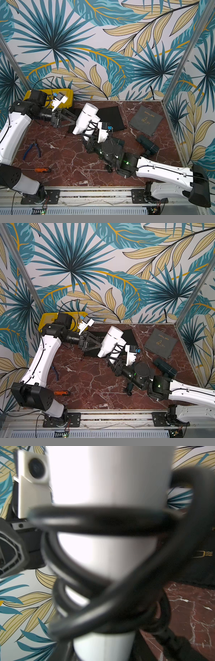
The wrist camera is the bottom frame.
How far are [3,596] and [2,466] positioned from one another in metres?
0.52

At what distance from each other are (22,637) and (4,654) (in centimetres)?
7.1

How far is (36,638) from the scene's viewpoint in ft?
1.78

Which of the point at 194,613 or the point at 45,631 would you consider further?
the point at 45,631

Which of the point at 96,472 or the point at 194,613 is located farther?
the point at 194,613

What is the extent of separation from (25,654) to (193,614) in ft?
2.19

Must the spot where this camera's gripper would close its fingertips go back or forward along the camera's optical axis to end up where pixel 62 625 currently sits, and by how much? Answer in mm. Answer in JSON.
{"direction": "back", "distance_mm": 46}

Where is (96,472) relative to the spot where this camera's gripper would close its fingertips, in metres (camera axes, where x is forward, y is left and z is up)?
(-0.060, -0.001, 0.072)

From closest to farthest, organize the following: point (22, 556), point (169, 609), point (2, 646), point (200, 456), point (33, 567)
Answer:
1. point (169, 609)
2. point (22, 556)
3. point (33, 567)
4. point (200, 456)
5. point (2, 646)

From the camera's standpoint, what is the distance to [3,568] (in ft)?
0.42

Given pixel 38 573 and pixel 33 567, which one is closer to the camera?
pixel 33 567

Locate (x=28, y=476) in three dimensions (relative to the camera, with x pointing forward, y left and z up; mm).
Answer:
(149, 101, 93)

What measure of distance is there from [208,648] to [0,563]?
0.41m

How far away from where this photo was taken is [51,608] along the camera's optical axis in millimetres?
588

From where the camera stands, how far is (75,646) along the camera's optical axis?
0.210ft

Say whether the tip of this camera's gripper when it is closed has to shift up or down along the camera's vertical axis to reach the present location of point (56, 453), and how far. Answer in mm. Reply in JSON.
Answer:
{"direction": "up", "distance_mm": 80}

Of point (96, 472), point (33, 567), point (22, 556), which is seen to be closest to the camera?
point (96, 472)

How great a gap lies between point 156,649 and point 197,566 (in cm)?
25.3

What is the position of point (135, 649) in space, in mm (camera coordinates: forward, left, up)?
(69, -15, -50)

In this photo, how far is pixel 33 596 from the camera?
545 mm

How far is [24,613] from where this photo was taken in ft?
1.71

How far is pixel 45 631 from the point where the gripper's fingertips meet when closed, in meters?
0.63

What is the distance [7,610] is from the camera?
486mm

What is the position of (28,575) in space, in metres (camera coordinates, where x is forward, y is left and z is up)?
(0.537, 0.361, -0.096)

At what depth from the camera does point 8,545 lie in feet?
0.43

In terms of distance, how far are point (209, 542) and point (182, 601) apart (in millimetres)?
195

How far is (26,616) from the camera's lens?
525 millimetres
